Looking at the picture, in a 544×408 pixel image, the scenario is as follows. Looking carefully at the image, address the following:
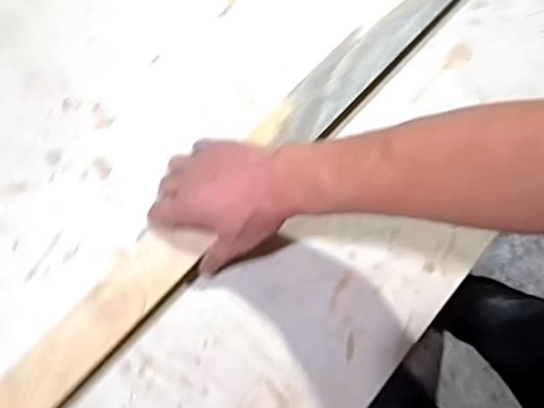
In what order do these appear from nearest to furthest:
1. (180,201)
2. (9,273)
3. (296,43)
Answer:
(180,201)
(9,273)
(296,43)

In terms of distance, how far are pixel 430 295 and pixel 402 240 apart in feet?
0.189

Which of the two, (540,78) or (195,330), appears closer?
(195,330)

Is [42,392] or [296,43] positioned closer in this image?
[42,392]

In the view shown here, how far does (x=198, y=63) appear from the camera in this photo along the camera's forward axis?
52.1 cm

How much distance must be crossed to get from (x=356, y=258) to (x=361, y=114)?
0.147m

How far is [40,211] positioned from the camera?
1.619 feet

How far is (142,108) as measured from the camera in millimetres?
510

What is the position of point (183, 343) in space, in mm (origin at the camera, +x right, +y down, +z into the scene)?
(-86, 131, 492)

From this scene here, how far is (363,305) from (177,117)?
0.871 ft

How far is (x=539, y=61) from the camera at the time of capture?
559mm

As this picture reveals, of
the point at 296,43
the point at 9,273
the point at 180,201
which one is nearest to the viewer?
the point at 180,201

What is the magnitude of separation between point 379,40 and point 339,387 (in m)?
0.341

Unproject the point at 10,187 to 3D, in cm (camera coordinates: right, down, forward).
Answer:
(-26.8, -1.7, 49.2)

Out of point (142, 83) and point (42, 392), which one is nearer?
point (42, 392)

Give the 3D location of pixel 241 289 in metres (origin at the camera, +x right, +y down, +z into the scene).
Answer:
(-0.031, 0.081, 0.499)

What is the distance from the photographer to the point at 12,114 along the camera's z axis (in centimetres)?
50.0

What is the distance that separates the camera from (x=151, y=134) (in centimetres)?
51.0

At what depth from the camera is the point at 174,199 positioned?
0.437 meters

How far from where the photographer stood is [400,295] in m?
0.515

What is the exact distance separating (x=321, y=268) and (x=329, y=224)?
0.044 meters

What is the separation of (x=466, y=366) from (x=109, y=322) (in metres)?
1.054

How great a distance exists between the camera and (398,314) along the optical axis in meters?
0.513
